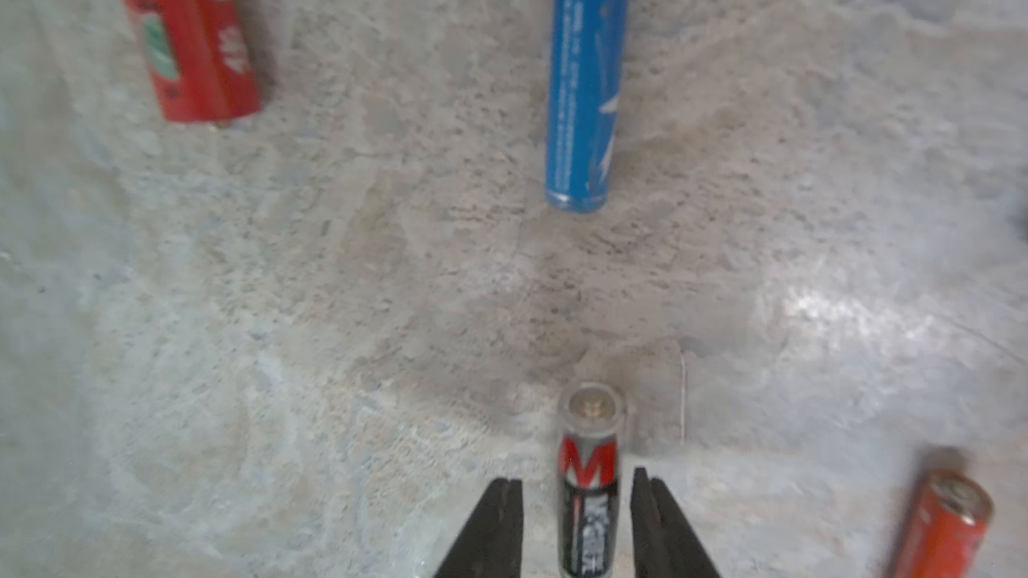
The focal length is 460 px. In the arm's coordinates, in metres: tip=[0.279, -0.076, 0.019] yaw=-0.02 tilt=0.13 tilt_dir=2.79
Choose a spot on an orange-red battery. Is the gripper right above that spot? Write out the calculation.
Orange-red battery: at (952, 509)
Where the gripper would land: (582, 489)
Offset right in the image ~ 0.069 m
Offset up in the image ~ 0.004 m
Image right, in the arm's axes = (cos(yaw), sin(yaw)) = (cos(-0.02), sin(-0.02)) = (1.000, -0.020)
Image up, in the arm's axes = (-sin(yaw), cos(yaw)) = (0.020, 1.000)
Move = offset right * image right + offset up * image up = 0.069 * (1.000, -0.020) + 0.004 * (0.020, 1.000) = (0.069, 0.003) m
Target = tip + move = (0.279, -0.076) + (0.069, 0.003) = (0.348, -0.073) m
Distance to move = sqrt(0.069**2 + 0.003**2) = 0.069 m
Lined up (within 0.02 m)? 0.069 >= 0.02, so no
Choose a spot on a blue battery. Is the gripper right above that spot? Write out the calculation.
Blue battery: at (572, 170)
Where the gripper would land: (582, 489)
Offset right in the image ~ -0.001 m
Offset up in the image ~ 0.064 m
Image right, in the arm's axes = (cos(yaw), sin(yaw)) = (cos(-0.02), sin(-0.02)) = (1.000, -0.020)
Image up, in the arm's axes = (-sin(yaw), cos(yaw)) = (0.020, 1.000)
Move = offset right * image right + offset up * image up = -0.001 * (1.000, -0.020) + 0.064 * (0.020, 1.000) = (0.000, 0.064) m
Target = tip + move = (0.279, -0.076) + (0.000, 0.064) = (0.279, -0.012) m
Distance to move = sqrt(0.000**2 + 0.064**2) = 0.064 m
Lined up (within 0.02 m)? 0.064 >= 0.02, so no
